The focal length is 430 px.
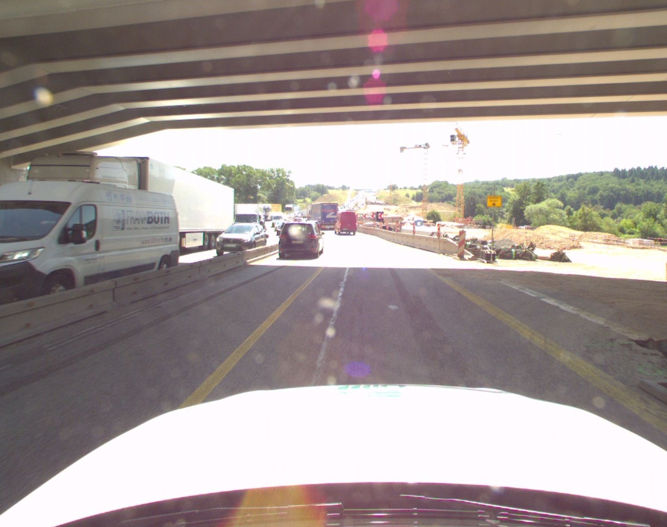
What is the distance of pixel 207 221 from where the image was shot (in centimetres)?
2409

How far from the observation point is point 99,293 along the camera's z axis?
7.82 metres

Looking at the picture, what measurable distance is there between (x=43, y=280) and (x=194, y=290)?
308 cm

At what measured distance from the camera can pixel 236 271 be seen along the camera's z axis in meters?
14.2

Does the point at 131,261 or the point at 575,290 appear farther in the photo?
the point at 131,261

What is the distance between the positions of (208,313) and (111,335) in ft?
5.34

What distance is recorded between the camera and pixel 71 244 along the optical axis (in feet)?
27.1

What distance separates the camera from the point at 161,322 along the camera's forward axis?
281 inches

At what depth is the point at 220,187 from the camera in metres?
26.4

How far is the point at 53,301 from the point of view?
6676 millimetres

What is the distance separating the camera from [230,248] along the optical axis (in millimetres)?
20428

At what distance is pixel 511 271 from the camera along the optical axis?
1339cm

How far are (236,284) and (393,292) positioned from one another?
162 inches

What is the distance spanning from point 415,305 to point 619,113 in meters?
11.9

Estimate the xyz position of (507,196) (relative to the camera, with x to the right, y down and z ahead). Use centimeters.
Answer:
(686, -260, 1607)

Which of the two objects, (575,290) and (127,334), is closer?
(127,334)

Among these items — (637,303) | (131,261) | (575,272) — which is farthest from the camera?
(575,272)

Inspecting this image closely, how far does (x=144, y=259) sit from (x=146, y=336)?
509 centimetres

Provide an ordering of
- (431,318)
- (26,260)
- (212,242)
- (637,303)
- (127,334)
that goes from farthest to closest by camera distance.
(212,242)
(637,303)
(26,260)
(431,318)
(127,334)

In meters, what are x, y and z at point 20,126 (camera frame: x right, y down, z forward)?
(-12.03, -5.29, 17.03)

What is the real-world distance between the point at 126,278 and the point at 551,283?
10303mm

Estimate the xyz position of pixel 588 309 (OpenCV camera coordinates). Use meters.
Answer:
(4.55, 0.80, 7.36)

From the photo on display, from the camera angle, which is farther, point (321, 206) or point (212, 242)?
point (321, 206)
